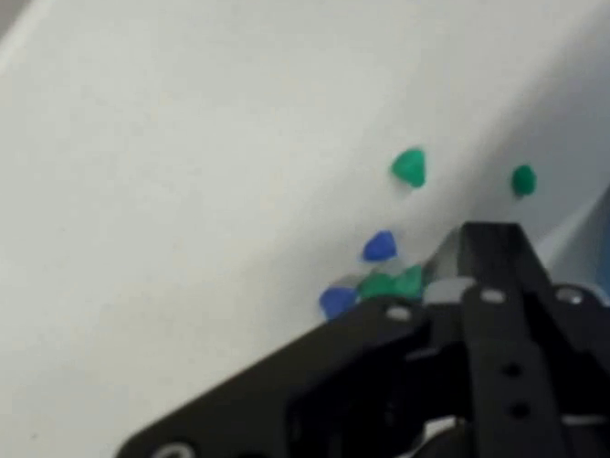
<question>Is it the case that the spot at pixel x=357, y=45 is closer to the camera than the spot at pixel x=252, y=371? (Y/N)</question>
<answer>N</answer>
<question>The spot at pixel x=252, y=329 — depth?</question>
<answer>16.2cm</answer>
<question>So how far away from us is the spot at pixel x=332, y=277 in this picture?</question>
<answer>16.2cm</answer>
